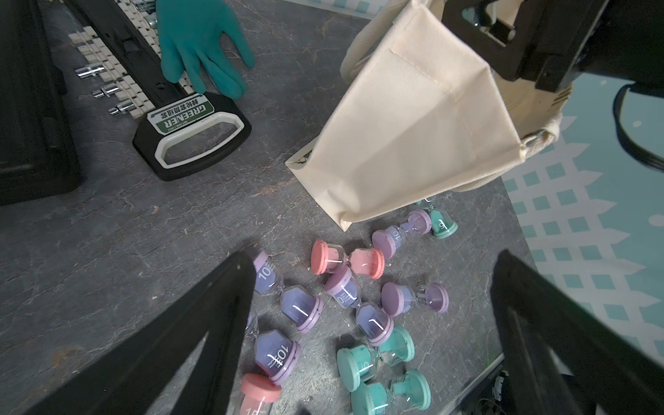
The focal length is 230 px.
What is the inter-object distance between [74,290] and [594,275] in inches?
34.73

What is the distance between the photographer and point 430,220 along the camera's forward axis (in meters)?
0.41

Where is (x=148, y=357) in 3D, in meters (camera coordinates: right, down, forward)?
(-0.040, 0.032, 0.051)

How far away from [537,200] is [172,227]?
745mm

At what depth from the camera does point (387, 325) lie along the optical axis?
0.990 ft

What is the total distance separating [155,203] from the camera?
264mm

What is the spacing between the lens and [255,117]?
13.07 inches

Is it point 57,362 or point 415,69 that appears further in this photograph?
point 57,362

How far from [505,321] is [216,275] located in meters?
0.10

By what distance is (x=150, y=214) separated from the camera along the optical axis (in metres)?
0.26

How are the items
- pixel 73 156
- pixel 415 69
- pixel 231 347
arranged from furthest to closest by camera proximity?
pixel 73 156 → pixel 415 69 → pixel 231 347

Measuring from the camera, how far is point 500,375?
1.377ft

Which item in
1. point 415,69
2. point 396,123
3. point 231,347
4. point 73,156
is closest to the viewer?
point 231,347

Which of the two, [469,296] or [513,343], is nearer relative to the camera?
[513,343]

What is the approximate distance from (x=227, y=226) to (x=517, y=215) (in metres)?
0.68

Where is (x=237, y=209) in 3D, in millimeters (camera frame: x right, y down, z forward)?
(-118, 11, 296)

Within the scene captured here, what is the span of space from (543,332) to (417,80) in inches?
5.81

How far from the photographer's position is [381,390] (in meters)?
0.28

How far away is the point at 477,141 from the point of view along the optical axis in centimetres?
16.0

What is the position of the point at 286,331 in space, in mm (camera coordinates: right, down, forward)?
(-55, 155, 294)

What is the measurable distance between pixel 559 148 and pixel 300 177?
595 mm

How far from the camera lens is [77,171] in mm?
232

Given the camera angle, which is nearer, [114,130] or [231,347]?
[231,347]
